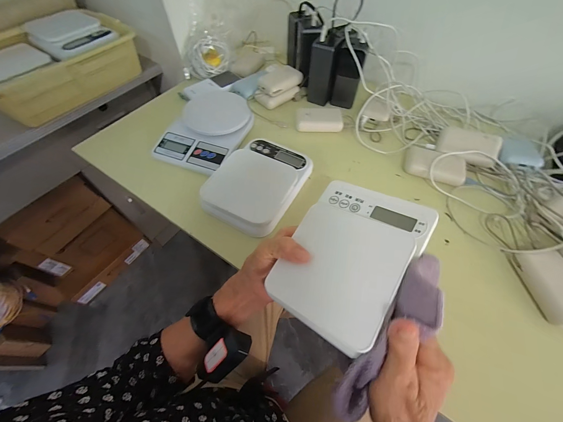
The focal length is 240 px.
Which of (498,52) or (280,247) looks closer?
(280,247)

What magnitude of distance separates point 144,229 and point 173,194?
1.335 feet

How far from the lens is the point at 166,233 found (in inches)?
46.55

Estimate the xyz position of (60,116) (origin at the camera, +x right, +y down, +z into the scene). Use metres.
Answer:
(-0.546, -0.233, 0.588)

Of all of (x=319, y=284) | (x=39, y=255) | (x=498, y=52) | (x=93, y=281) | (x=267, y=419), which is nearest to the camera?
(x=319, y=284)

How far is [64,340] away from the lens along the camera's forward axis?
3.323 feet

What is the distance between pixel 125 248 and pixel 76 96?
2.472 ft

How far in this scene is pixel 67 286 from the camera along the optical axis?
40.93 inches

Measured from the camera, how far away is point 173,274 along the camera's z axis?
115.2 cm

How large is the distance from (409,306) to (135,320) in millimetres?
1195

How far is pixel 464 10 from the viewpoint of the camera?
0.543 metres

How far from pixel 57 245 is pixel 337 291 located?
42.01 inches

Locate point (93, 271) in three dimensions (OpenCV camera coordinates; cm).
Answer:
(-86.5, 27.7, 109.7)

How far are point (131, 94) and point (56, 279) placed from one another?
844 mm

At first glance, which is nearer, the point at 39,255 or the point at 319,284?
the point at 319,284

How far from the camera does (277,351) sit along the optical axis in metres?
0.961

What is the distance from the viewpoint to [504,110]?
0.536m

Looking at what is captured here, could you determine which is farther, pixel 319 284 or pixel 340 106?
pixel 340 106

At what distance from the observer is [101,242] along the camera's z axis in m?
1.032

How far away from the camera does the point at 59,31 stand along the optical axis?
0.596 m

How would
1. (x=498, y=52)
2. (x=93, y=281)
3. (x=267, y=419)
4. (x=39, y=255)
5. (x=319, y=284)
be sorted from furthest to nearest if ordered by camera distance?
(x=93, y=281) > (x=39, y=255) > (x=498, y=52) > (x=267, y=419) > (x=319, y=284)

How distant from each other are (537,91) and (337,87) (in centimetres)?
43.8

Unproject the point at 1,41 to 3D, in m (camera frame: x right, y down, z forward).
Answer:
(-0.692, -0.419, 0.589)
